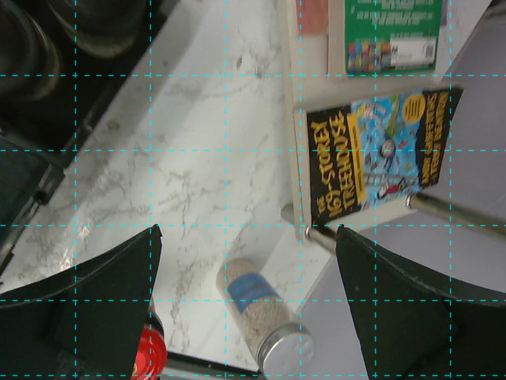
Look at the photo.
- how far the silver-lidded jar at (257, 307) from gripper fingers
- ~20.4 centimeters
